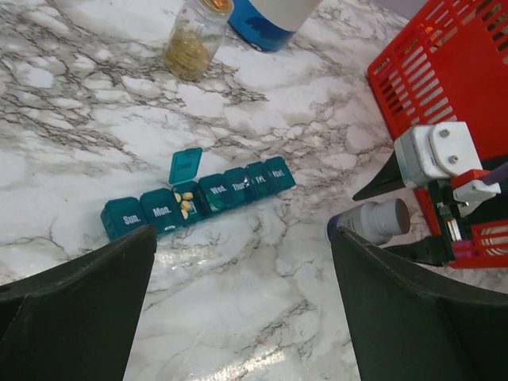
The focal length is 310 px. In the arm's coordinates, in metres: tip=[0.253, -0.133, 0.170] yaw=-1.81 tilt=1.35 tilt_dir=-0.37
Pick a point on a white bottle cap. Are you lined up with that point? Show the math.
White bottle cap: pixel (392, 216)
Going straight down, the gripper lands at: (161, 281)
Offset right in the picture ≈ 0.201 m
Offset up in the picture ≈ 0.067 m
Picture right, in the arm's axes = (cos(yaw), sin(yaw)) = (cos(-1.81), sin(-1.81)) = (-0.237, -0.972)
Picture up, in the arm's axes = (-sin(yaw), cos(yaw)) = (0.972, -0.237)
Move = offset right × picture right + offset up × picture up = 0.201 × (-0.237, -0.972) + 0.067 × (0.972, -0.237) = (0.017, -0.211) m
Target = tip + move = (0.253, -0.133) + (0.017, -0.211) = (0.270, -0.344) m
Distance to move = √(0.017² + (-0.211)²) = 0.212 m
Lined up (within 0.02 m)? 0.212 ≥ 0.02, so no
